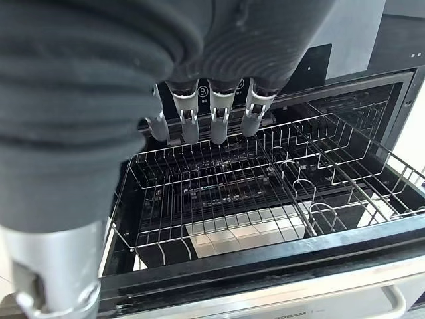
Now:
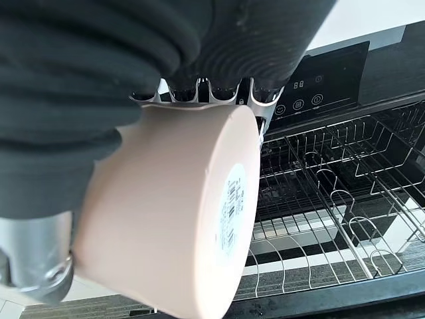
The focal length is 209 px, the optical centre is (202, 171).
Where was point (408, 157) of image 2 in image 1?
[368, 149]
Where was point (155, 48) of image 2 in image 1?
on the gripper
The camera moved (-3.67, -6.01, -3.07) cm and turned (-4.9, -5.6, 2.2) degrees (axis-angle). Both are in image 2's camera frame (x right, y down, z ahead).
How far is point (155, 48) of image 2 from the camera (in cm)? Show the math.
Same point in image 1: it moves with the camera, so can't triangulate
Depth ≈ 5.6 cm
